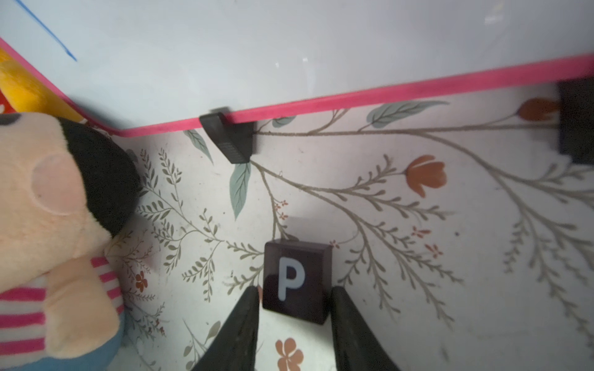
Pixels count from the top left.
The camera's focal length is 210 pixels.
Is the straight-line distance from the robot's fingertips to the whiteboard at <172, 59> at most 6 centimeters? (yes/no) No
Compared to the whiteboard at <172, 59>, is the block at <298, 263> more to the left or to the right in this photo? right
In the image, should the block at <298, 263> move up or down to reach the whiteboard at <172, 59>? up
